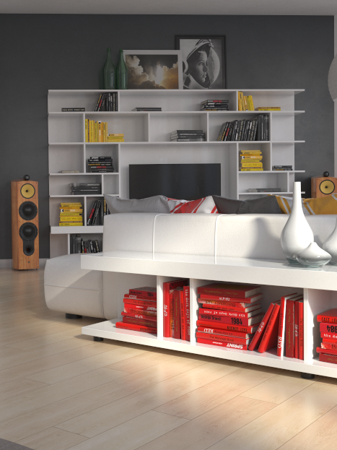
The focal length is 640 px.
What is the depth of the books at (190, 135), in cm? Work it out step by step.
Edges: (170, 135), (205, 135)
Physical span ≈ 41.3 cm
Apparent span = 205 - 170 = 35 px
Distance from the camera = focal length * physical span / apparent span = 640 * 41.3 / 35 = 755.2 cm
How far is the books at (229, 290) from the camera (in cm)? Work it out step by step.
Edges: (197, 288), (261, 292)
Physical span ≈ 32.8 cm
Apparent span = sqrt((261 - 197)^2 + (292 - 288)^2) = 64 px
Distance from the camera = focal length * physical span / apparent span = 640 * 32.8 / 64 = 328.0 cm
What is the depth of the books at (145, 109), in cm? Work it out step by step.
Edges: (133, 109), (161, 109)
Physical span ≈ 33.2 cm
Apparent span = 161 - 133 = 28 px
Distance from the camera = focal length * physical span / apparent span = 640 * 33.2 / 28 = 758.9 cm
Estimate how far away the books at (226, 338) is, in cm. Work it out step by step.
Edges: (195, 335), (250, 341)
Physical span ≈ 28.4 cm
Apparent span = sqrt((250 - 195)^2 + (341 - 335)^2) = 55 px
Distance from the camera = focal length * physical span / apparent span = 640 * 28.4 / 55 = 330.5 cm
